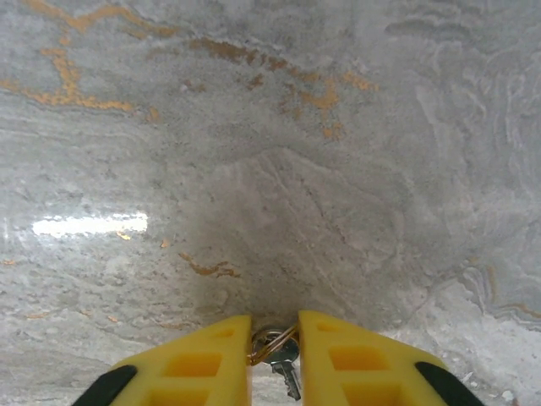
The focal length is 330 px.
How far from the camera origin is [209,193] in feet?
0.248

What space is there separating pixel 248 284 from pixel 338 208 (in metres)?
0.031

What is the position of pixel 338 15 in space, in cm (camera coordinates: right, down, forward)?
(1.3, -3.6, 6.3)

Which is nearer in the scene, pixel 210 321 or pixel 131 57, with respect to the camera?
pixel 131 57

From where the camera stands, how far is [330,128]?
72 millimetres

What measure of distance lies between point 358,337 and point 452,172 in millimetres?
44

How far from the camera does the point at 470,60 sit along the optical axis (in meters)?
0.068

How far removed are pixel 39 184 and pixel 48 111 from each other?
17mm

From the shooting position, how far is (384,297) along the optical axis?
0.302 ft

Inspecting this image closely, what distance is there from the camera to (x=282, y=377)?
0.102 meters

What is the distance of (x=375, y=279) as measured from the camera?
8.9 centimetres

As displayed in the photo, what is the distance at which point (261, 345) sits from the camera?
9.4 centimetres

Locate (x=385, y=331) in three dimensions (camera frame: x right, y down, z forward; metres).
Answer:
(0.034, 0.038, 0.097)

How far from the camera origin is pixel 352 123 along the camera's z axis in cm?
7.1

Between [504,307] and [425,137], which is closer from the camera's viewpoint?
[425,137]

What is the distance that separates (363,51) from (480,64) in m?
0.025

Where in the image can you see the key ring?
[269,345]
